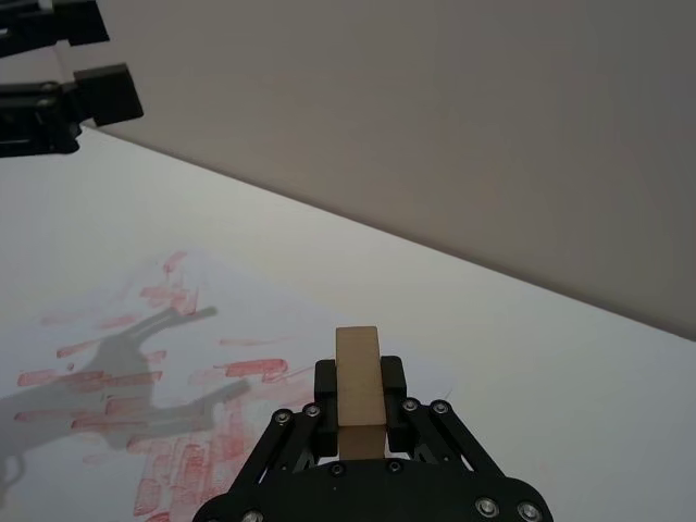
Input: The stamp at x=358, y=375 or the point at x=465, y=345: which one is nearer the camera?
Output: The stamp at x=358, y=375.
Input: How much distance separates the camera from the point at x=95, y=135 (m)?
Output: Around 0.683 m.
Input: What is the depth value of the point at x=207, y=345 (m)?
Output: Around 0.311 m.
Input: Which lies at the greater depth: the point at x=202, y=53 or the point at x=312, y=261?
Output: The point at x=202, y=53.
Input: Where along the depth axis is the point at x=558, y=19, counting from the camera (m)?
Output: Around 0.299 m.
